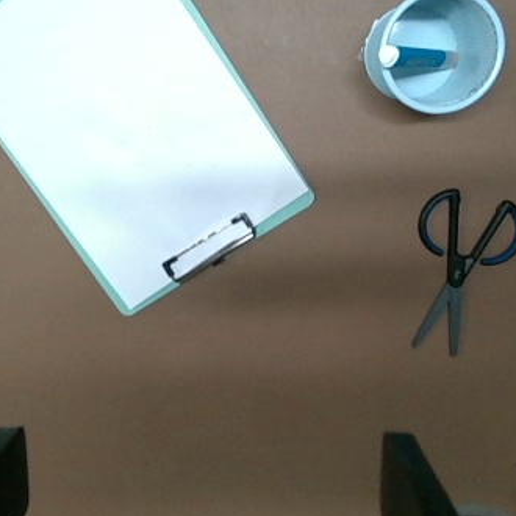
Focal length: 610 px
(1) Measured only along the gripper's pointing direction, how far away from the fingertips is the blue marker in millimetres?
Solution: Roughly 301 mm.
(2) As seen by the hand camera, should the hand move up or down to line up on the blue marker?
Solution: In the picture, up.
(3) Give me the side offset to the blue marker, measured from the fingertips. (in millimetres)
Solution: Close to 135 mm right.
